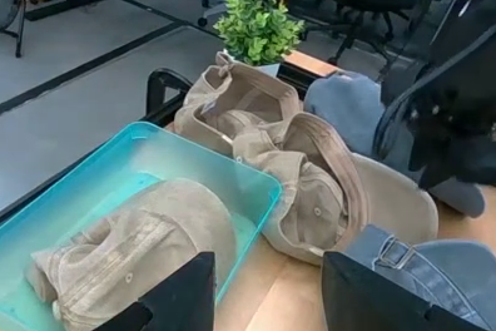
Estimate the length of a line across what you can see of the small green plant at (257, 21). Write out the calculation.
True span ≈ 11.3 cm
Endpoints: (227, 10), (298, 38)
Span in pixels = √((298 - 227)² + (38 - 10)²) = 76 px
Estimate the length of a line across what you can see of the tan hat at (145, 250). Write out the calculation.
True span ≈ 18.0 cm
Endpoints: (35, 290), (229, 220)
Span in pixels = √((229 - 35)² + (290 - 220)²) = 206 px
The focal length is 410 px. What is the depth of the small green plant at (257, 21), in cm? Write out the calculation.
Depth = focal length × true span / span in pixels = 410 × 11.3 / 76 = 61.0 cm
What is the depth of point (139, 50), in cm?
267.4
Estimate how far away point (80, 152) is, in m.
1.853
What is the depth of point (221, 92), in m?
0.549
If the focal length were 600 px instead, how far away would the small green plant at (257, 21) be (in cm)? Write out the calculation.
Depth = focal length × true span / span in pixels = 600 × 11.3 / 76 = 89.2 cm
